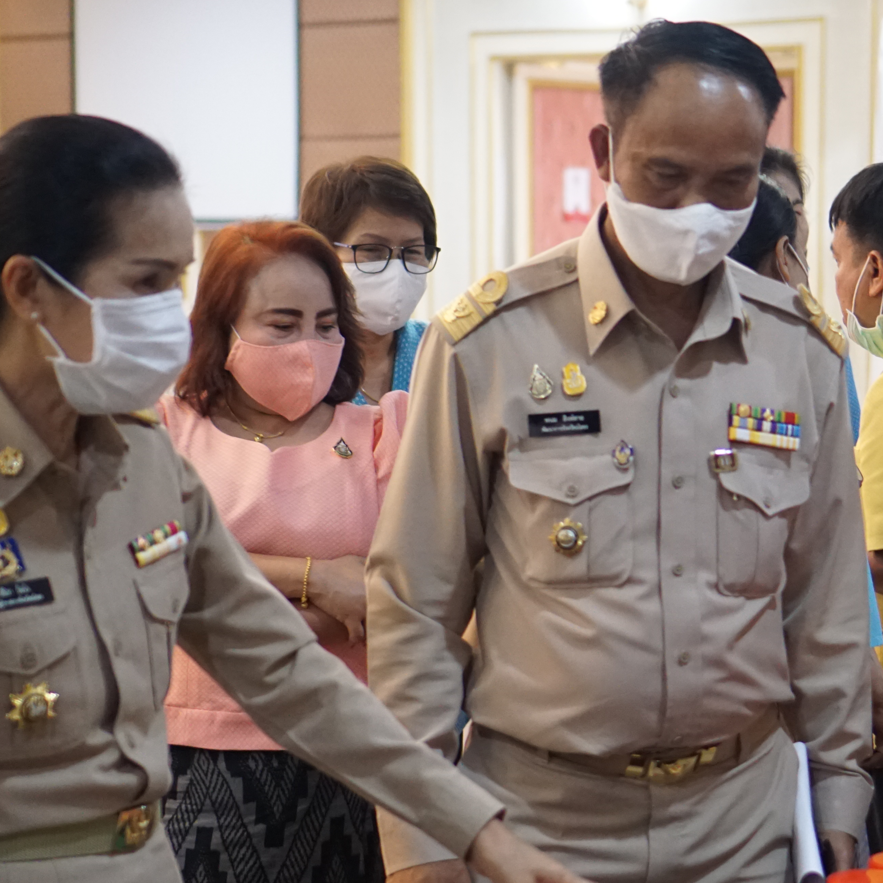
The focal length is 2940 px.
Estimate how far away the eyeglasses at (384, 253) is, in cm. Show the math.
Opposite edges: (334, 248), (439, 248)
Real size ≈ 14.9 cm
Apparent size = 439 − 334 = 105 px
Distance = focal length × real size ÷ apparent size = 2940 × 14.9 ÷ 105 = 417.2 cm
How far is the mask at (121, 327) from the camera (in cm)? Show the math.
Opposite edges: (36, 260), (151, 406)
Real size ≈ 16.7 cm
Apparent size = √((151 − 36)² + (406 − 260)²) = 186 px
Distance = focal length × real size ÷ apparent size = 2940 × 16.7 ÷ 186 = 264.0 cm
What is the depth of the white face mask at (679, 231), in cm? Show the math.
Opposite edges: (605, 195), (749, 221)
Real size ≈ 14.2 cm
Apparent size = √((749 − 605)² + (221 − 195)²) = 146 px
Distance = focal length × real size ÷ apparent size = 2940 × 14.2 ÷ 146 = 285.9 cm
